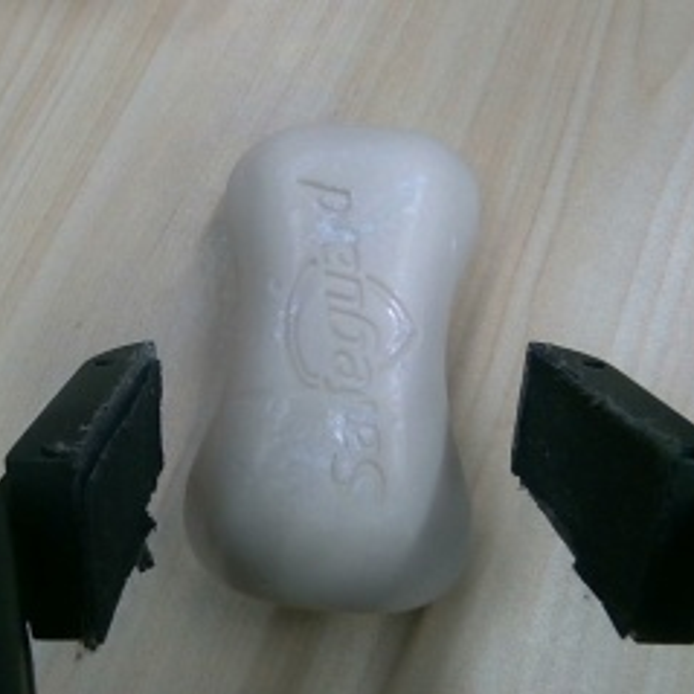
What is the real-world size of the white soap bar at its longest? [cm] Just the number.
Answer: 8.7
